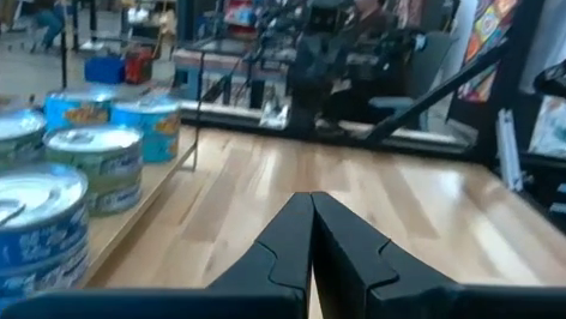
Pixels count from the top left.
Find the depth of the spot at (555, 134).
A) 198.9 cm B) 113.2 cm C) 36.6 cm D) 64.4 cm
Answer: A
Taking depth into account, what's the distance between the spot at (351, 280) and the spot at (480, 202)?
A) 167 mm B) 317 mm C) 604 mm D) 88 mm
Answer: C
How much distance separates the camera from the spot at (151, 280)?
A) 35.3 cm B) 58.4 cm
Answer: A
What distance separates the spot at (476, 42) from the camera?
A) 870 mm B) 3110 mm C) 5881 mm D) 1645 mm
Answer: B
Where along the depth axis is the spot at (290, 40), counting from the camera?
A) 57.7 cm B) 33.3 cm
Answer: A
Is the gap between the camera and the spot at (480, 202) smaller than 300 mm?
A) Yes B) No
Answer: B
